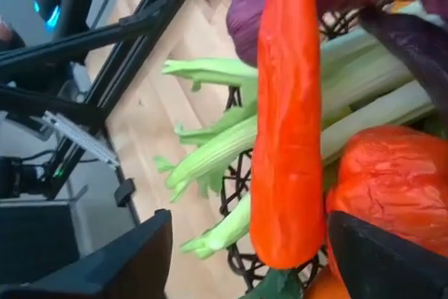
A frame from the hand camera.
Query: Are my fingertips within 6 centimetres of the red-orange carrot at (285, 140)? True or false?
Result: True.
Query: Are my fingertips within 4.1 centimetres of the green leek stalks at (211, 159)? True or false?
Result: False.
